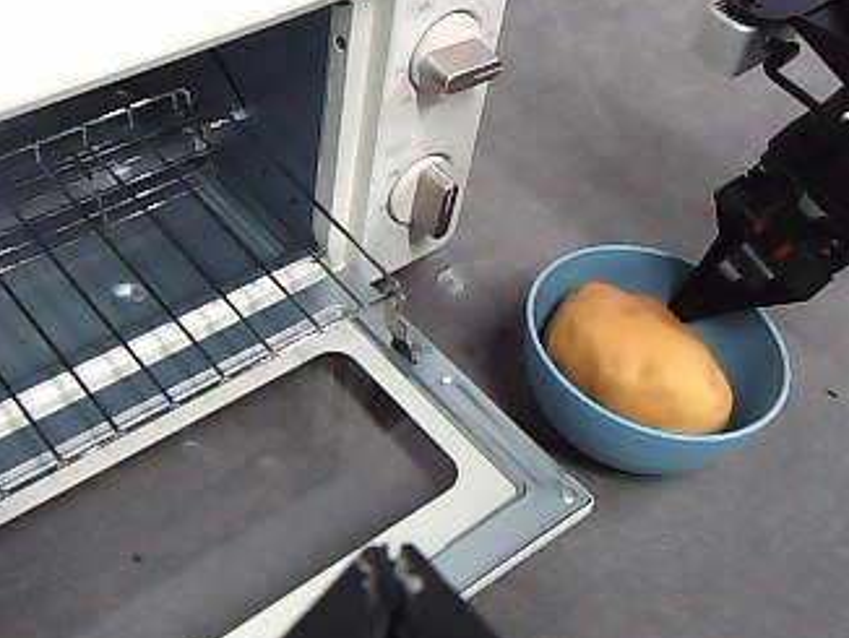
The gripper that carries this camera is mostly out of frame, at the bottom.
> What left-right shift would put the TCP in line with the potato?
For the fingers to line up with the potato, the hand should shift 10 centimeters to the right.
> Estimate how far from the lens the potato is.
The potato lies at roughly 54 centimeters from the camera.
